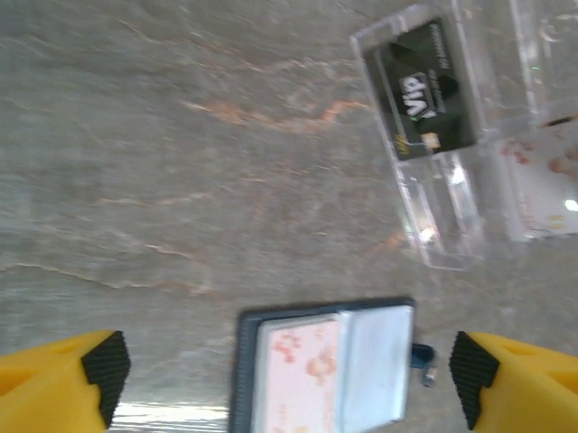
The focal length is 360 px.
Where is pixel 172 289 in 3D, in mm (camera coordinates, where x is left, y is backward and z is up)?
(61, -195, -39)

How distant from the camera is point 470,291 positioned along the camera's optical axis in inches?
13.58

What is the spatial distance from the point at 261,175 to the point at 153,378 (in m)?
0.130

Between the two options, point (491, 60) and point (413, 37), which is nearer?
point (413, 37)

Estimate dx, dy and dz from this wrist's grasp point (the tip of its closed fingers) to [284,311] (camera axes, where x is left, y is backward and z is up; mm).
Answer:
(1, -139, -27)

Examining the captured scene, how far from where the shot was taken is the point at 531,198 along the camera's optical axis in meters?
0.265

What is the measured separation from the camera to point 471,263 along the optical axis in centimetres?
34.2

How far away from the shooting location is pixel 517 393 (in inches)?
2.73

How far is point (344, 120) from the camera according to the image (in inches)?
9.74

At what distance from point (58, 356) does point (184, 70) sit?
15.7 centimetres

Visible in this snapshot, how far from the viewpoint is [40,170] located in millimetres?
159

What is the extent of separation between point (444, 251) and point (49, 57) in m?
0.313

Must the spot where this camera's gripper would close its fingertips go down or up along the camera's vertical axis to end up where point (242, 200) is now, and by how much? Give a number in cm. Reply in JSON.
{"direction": "up", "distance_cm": 4.5}

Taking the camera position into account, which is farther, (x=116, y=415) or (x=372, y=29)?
(x=372, y=29)

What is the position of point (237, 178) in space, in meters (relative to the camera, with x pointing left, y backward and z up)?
(0.028, -0.209, 0.023)

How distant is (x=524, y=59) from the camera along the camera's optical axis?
0.928 feet

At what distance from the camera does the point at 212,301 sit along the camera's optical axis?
20.7cm

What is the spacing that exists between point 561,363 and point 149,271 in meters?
0.173

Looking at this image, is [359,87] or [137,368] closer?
[137,368]

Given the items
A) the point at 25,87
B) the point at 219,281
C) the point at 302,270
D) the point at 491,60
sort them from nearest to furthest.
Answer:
the point at 25,87
the point at 219,281
the point at 302,270
the point at 491,60

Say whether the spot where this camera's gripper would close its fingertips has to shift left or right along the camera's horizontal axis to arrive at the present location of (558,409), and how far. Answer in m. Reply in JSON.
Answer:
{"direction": "right", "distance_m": 0.045}

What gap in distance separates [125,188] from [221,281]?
0.075m

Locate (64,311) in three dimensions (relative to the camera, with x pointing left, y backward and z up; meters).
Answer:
(0.105, -0.169, -0.045)

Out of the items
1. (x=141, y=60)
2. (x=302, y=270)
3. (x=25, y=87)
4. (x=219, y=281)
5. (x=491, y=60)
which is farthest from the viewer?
(x=491, y=60)

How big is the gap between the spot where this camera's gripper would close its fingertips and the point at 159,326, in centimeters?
12.3

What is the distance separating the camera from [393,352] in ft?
0.917

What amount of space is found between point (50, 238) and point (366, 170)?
20.0 cm
